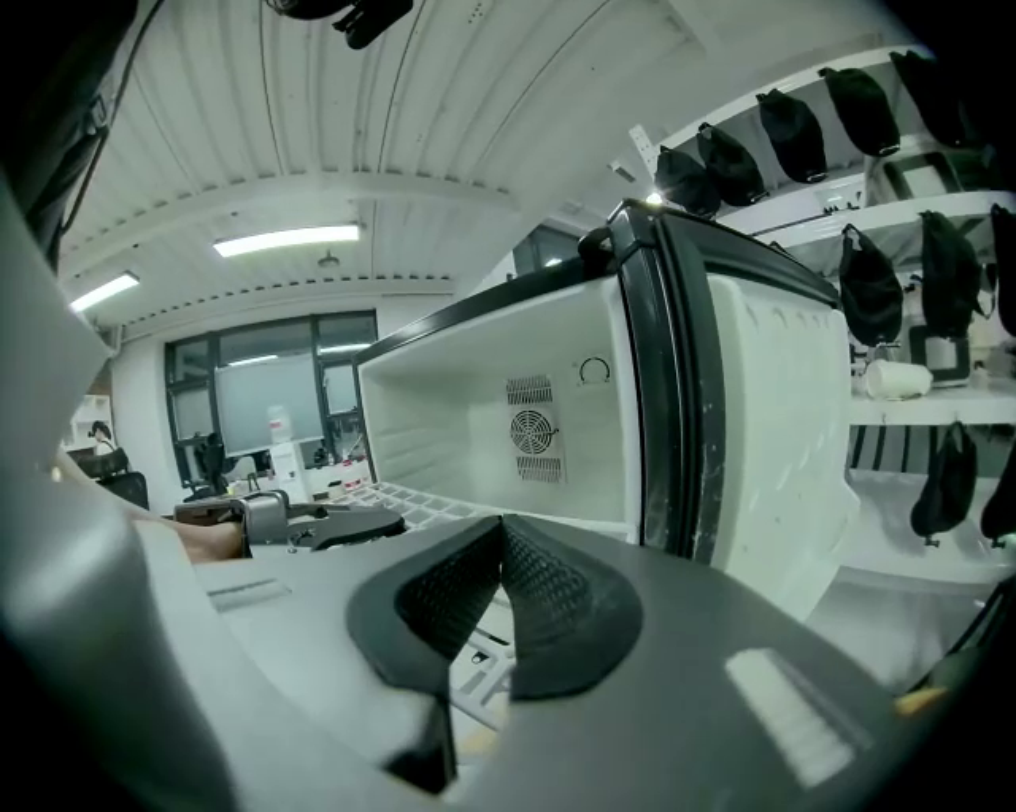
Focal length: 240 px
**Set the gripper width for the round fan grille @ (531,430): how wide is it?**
8.5 cm.

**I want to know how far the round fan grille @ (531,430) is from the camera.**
45.3 cm.

